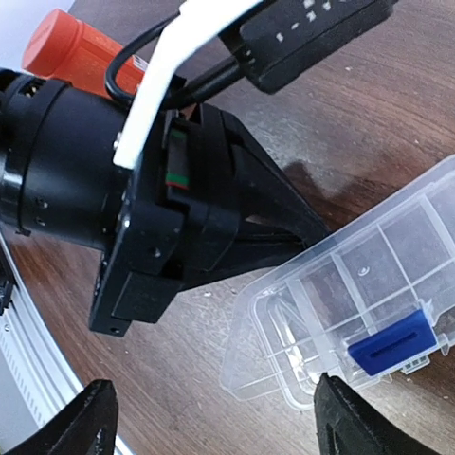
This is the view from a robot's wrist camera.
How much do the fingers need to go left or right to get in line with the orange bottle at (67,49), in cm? 9.9 cm left.
